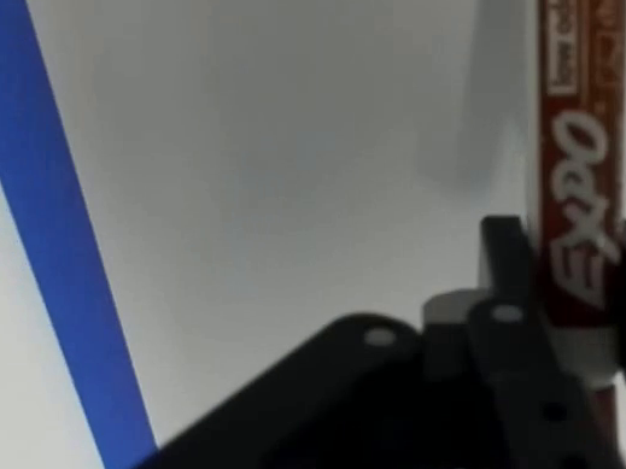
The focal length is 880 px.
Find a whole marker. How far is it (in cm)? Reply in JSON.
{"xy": [578, 259], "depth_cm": 15.1}
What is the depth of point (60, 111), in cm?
22.7
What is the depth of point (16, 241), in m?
0.26
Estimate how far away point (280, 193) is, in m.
0.23
